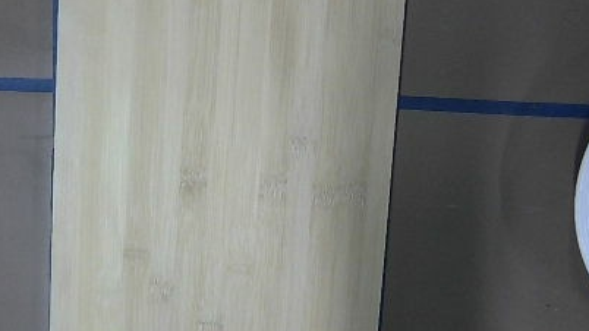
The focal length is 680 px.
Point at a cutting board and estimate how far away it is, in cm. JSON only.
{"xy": [224, 126], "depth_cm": 48.7}
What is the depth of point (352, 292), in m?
0.499
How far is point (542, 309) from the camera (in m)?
0.504
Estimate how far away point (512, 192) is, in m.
0.495
